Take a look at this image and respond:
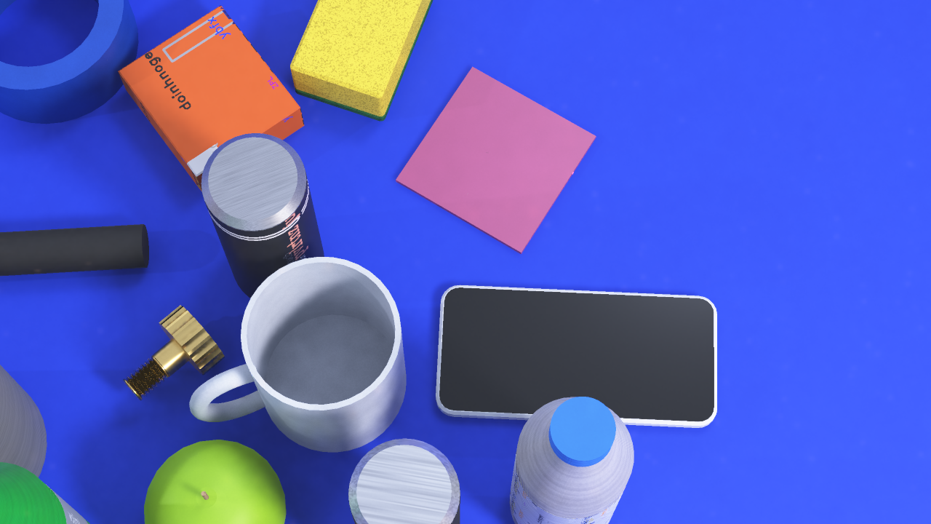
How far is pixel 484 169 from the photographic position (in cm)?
99.9

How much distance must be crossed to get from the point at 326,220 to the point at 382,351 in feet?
0.286

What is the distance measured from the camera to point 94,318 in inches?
38.23

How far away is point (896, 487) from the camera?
0.941 m

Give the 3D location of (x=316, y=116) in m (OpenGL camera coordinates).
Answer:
(-0.089, 0.086, -1.012)

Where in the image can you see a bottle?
[570, 464]

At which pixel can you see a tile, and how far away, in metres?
(496,159), 1.001 metres

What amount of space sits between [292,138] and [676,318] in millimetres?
250

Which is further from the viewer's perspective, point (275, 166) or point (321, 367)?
point (321, 367)

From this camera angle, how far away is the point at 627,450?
81.5 centimetres

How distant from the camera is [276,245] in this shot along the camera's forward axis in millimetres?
877

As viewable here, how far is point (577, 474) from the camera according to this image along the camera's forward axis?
0.793 metres

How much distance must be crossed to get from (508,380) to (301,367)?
117 mm

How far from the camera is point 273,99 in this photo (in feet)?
3.235

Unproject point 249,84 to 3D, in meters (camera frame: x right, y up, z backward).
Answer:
(-0.125, 0.103, -0.989)

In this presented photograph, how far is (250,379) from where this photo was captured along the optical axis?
87.7 cm

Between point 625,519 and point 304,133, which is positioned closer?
point 625,519

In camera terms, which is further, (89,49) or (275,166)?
(89,49)

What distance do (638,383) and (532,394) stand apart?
59mm
